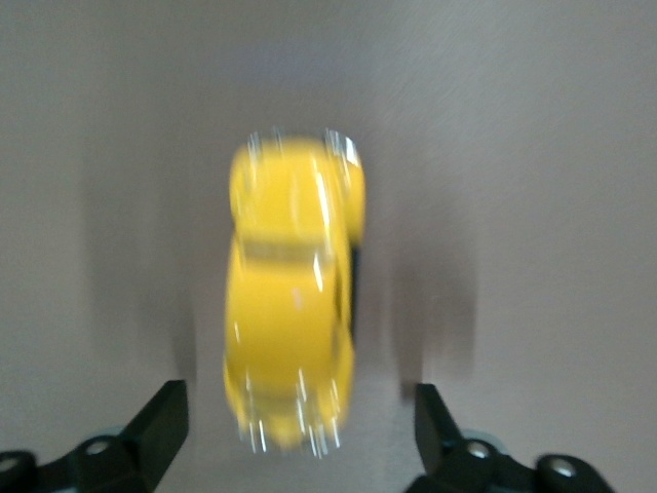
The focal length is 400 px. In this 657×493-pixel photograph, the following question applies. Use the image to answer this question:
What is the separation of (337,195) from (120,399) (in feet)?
0.408

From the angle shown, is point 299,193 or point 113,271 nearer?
point 299,193

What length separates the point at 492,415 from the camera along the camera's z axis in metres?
0.151

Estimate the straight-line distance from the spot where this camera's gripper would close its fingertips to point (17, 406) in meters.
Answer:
0.120

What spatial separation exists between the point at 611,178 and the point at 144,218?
177 mm

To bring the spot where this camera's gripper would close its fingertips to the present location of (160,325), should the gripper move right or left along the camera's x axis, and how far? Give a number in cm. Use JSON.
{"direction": "left", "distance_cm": 5.7}

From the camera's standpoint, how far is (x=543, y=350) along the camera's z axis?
0.149 metres

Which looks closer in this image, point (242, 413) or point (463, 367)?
point (242, 413)

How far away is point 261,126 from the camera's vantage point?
0.151 meters

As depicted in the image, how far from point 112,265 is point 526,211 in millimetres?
162

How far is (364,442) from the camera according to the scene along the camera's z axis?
0.155 meters

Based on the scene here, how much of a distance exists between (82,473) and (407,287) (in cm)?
11.3

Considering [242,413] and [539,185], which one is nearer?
[242,413]

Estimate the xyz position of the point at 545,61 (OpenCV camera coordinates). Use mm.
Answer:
(78, -68, 143)

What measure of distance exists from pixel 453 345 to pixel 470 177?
0.064m

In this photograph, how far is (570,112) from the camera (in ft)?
0.470

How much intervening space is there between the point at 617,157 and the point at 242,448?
181mm

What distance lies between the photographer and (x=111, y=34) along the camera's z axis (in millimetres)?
154

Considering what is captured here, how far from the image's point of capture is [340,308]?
0.384 ft

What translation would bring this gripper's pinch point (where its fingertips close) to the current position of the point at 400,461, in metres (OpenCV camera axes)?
(0.038, 0.024, -0.009)

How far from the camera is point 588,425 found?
5.86 inches

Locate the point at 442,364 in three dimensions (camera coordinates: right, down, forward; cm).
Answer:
(4.3, 4.4, 15.2)

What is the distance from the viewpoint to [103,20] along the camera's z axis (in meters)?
0.153

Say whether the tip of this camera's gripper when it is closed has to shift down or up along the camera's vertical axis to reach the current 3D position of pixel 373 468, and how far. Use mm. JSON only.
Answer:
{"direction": "down", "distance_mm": 27}

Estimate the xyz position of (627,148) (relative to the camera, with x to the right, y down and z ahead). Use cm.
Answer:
(10.8, -3.6, 14.3)
